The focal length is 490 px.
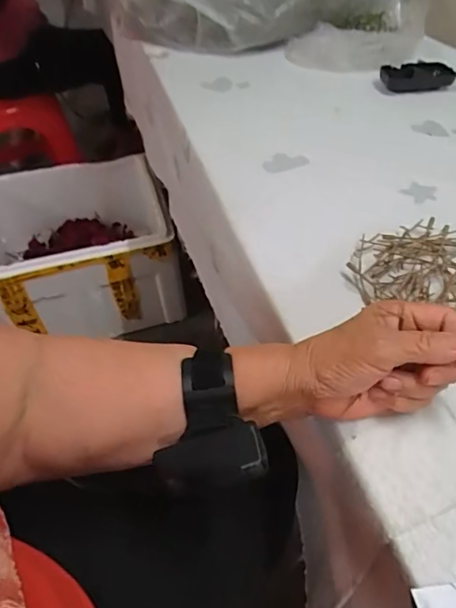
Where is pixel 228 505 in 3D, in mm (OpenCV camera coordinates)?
(3, 249, 633)

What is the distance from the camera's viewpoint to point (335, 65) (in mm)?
718

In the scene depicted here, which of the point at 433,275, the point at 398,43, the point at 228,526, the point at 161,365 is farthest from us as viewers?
the point at 398,43

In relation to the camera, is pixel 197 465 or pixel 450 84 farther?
pixel 450 84

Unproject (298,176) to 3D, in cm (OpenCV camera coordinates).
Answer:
(8.3, -15.0, 56.1)

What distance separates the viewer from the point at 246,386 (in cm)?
34.3

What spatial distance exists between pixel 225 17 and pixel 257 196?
0.35 meters

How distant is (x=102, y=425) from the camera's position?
0.33m

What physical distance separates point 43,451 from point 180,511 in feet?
1.15

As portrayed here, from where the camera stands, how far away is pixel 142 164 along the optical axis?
52.42 inches

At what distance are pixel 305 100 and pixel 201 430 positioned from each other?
0.54 meters

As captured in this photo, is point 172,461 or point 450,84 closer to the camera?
point 172,461

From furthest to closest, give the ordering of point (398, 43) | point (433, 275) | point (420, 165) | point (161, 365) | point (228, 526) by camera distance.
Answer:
point (398, 43)
point (228, 526)
point (420, 165)
point (433, 275)
point (161, 365)

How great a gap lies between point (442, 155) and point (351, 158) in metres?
0.12

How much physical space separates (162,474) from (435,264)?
41.8cm

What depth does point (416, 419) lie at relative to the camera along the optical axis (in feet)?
1.15

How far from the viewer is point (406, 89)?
67.9 cm

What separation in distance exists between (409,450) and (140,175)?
1168mm

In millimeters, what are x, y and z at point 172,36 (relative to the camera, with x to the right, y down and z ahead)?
(-89, -429, 765)

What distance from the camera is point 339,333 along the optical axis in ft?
1.09

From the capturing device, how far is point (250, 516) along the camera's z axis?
627mm

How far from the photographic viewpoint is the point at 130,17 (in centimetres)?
79.0

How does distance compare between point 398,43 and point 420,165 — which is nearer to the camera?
point 420,165
